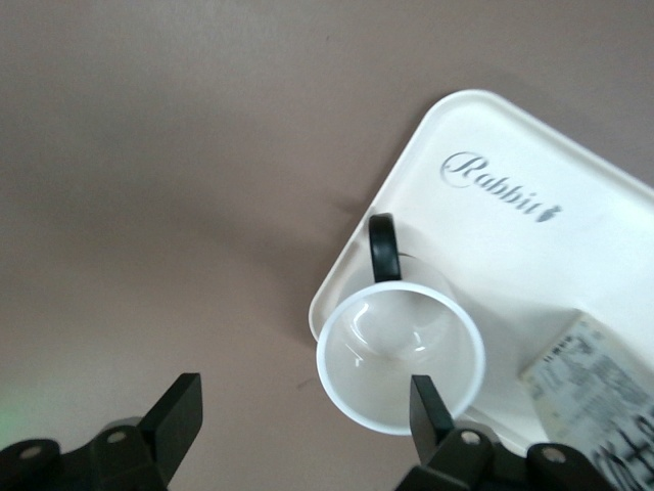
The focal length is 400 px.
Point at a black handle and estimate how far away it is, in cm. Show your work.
Position in the image: (384, 255)
Opposite edges: (379, 214), (388, 281)
Apparent span = √((388 − 379)² + (281 − 214)²) = 68 px
Actual span ≈ 4.0 cm
Depth = focal length × actual span / apparent span = 400 × 4.0 / 68 = 23.5 cm
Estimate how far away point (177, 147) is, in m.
0.305
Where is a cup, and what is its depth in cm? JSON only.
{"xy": [399, 326], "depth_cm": 30.9}
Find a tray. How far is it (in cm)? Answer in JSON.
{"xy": [536, 229], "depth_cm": 27.9}
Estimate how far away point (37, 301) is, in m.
0.354
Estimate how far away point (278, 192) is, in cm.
30.3
